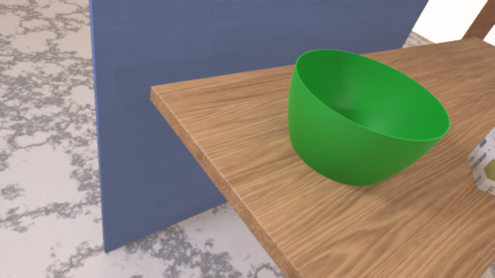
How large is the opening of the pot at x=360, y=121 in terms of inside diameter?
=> approximately 225 mm
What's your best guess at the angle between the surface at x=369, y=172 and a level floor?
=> approximately 73 degrees
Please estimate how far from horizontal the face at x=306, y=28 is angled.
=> approximately 90 degrees
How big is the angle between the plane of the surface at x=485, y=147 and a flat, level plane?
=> approximately 90 degrees
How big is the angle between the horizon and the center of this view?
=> approximately 39 degrees
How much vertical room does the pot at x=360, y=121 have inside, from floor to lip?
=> approximately 115 mm
